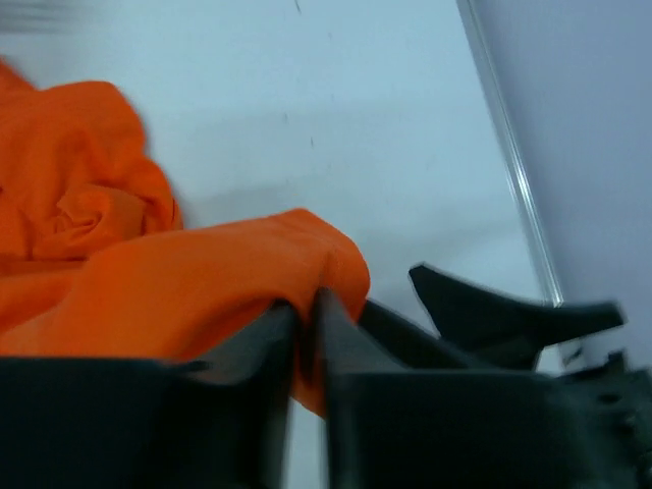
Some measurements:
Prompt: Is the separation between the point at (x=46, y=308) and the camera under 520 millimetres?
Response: yep

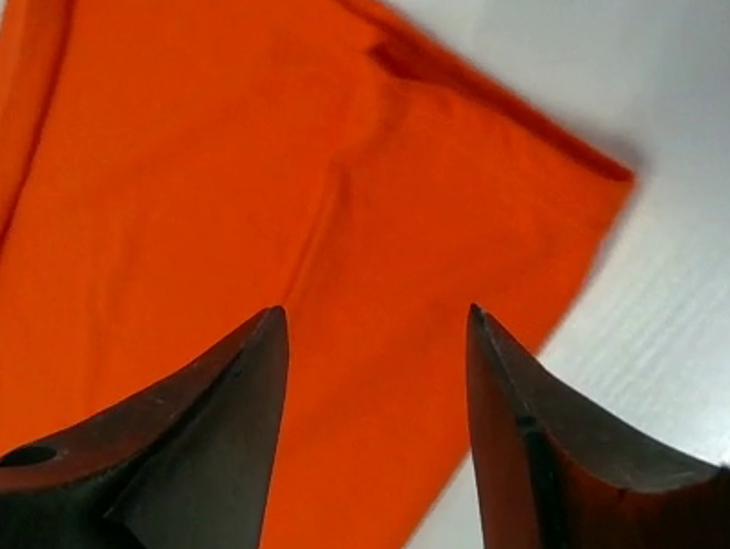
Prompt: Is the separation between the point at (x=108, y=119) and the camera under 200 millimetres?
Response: nope

